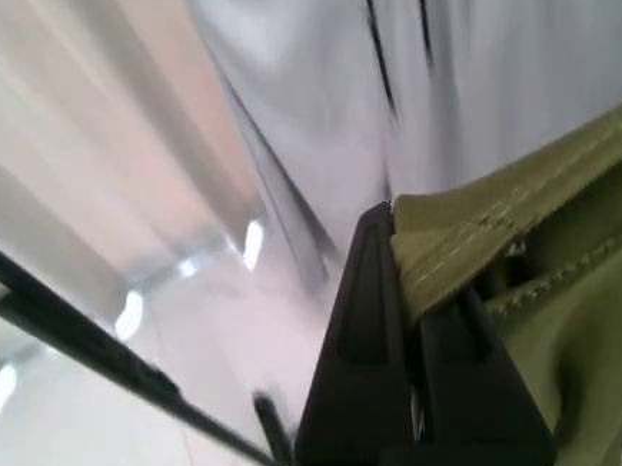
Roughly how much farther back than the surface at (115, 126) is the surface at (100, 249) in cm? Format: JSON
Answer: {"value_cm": 20.1}
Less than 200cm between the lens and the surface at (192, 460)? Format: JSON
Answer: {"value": true}
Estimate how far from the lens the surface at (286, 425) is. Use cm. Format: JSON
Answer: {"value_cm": 105.5}
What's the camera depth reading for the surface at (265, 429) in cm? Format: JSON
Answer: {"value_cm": 104.4}
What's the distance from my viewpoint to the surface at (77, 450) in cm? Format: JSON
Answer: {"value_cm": 118.9}
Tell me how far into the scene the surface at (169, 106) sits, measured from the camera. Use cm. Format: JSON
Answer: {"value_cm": 111.4}
